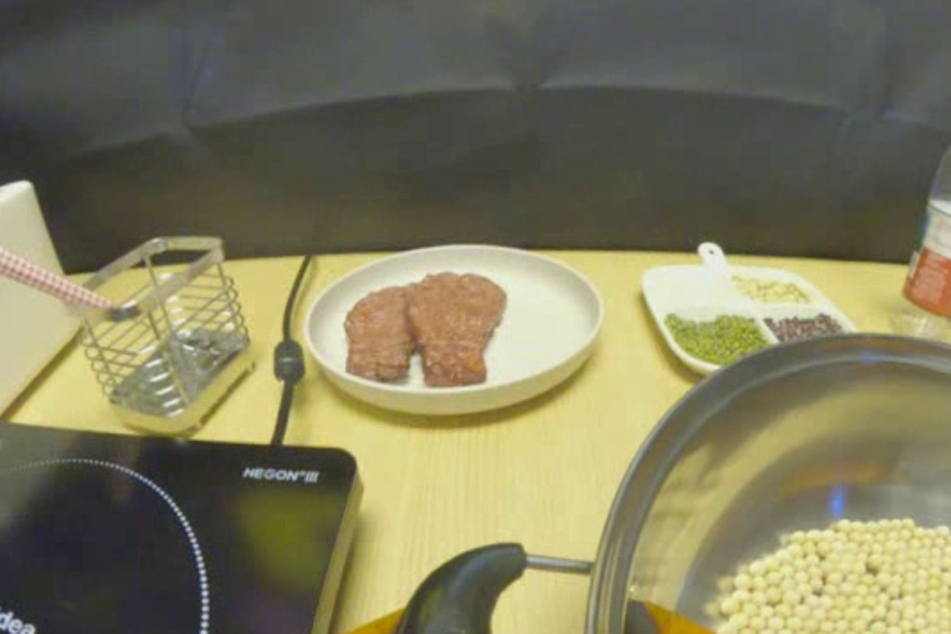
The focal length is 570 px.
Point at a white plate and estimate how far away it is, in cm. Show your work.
Position in the image: (548, 332)
Edge pixels: (305, 330), (597, 330)
Size in pixels = 597 - 305 = 292 px
True size ≈ 21.5 cm
Distance from the camera = focal length × true size / size in pixels = 570 × 21.5 / 292 = 42.0 cm
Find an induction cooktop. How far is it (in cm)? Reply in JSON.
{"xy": [102, 568], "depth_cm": 17.6}
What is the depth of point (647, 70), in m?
0.448
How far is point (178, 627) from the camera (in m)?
0.159
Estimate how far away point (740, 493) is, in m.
0.202
